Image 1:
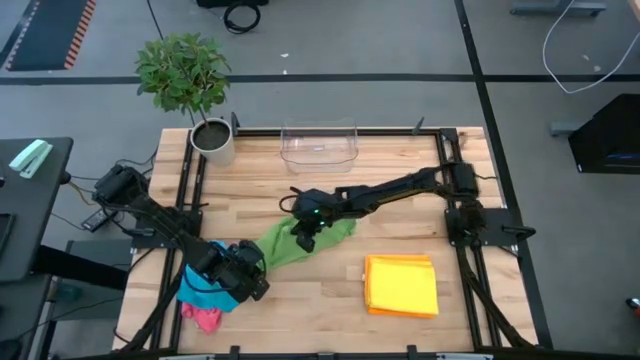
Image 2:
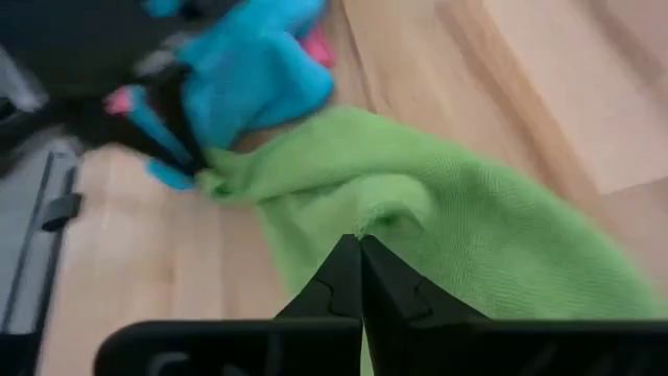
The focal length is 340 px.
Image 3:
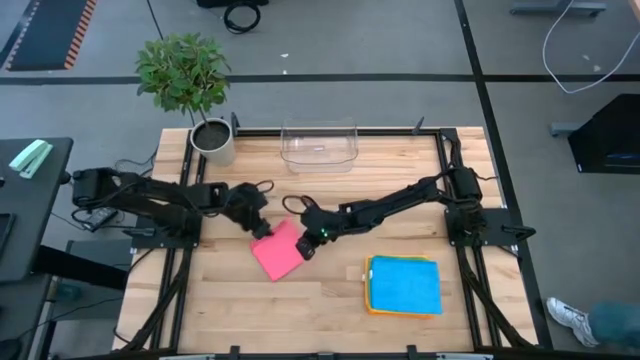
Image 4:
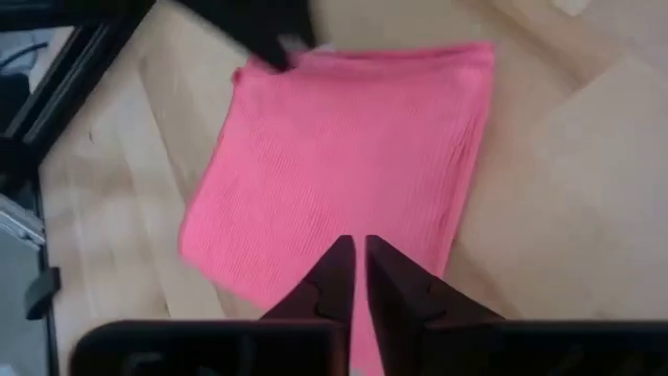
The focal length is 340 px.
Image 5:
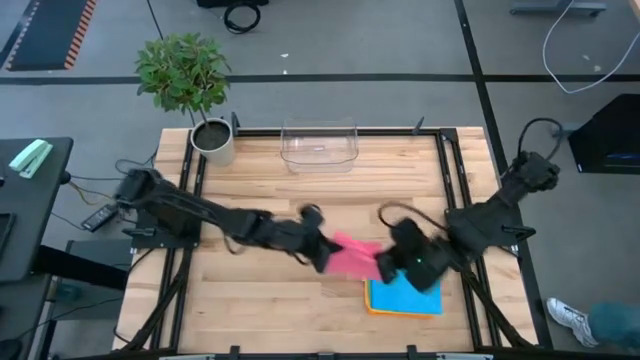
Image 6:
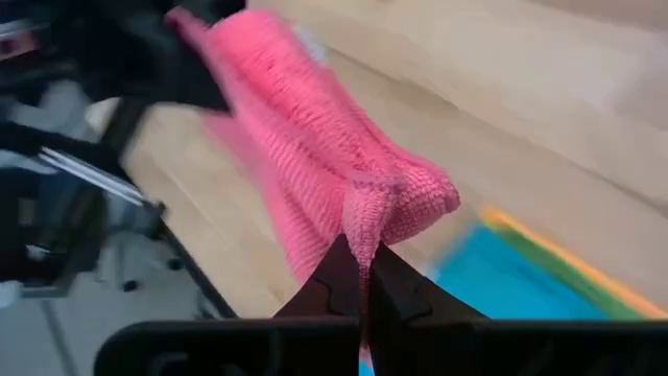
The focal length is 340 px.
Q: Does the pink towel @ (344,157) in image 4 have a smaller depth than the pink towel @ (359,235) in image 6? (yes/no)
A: no
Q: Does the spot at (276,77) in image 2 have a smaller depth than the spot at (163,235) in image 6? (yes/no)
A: yes
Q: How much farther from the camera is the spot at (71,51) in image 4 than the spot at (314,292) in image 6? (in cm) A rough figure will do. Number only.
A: 29
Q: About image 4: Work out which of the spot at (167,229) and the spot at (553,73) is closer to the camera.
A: spot at (553,73)
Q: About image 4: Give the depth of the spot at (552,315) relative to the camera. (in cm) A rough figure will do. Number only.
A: 13
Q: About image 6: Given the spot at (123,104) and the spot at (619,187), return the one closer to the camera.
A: spot at (619,187)
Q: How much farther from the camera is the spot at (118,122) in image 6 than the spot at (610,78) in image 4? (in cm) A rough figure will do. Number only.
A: 48
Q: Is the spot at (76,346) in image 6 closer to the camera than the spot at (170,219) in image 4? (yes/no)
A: no
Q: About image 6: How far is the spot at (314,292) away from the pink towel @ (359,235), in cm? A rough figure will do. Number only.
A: 3
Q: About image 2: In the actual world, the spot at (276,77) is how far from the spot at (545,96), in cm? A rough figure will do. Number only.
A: 18
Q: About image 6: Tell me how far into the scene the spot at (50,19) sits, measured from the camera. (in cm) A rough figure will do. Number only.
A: 14
